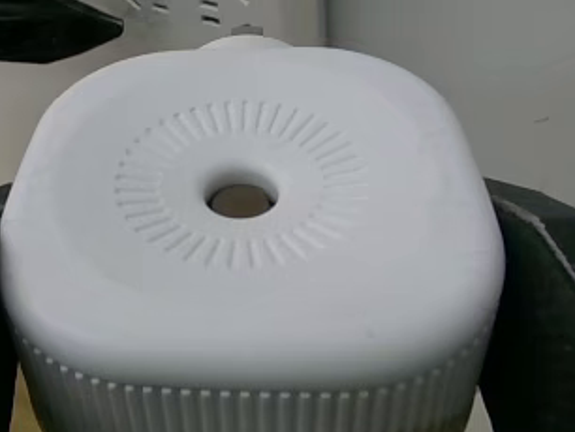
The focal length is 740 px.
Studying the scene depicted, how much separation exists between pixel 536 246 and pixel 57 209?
0.164ft

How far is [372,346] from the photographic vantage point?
70 mm

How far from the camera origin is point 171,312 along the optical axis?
7.0 centimetres

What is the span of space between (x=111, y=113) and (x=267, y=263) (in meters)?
0.031

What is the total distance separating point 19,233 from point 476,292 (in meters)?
0.046

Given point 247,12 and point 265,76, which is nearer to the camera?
point 265,76

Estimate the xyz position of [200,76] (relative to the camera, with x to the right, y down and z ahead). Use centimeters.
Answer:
(-1.2, -1.9, 9.8)

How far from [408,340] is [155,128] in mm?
41

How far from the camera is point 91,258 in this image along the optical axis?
0.243 feet

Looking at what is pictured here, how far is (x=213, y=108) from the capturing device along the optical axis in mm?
94

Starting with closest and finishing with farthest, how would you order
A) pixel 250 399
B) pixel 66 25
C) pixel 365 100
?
pixel 250 399
pixel 365 100
pixel 66 25

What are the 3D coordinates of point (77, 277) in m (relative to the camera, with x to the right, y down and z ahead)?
(-0.021, 0.006, 0.072)

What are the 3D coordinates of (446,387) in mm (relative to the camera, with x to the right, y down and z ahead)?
(15, 16, 75)

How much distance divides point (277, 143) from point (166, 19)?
199 mm

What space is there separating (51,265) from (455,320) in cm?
3.9

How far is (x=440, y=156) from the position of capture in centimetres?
8.7

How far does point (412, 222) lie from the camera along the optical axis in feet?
0.262

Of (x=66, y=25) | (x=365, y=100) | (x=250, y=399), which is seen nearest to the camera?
(x=250, y=399)

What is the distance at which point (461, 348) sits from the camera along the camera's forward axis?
73mm

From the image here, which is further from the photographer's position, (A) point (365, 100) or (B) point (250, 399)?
(A) point (365, 100)

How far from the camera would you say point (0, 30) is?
0.766 feet

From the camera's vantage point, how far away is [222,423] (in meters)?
0.071

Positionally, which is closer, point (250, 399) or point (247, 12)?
point (250, 399)
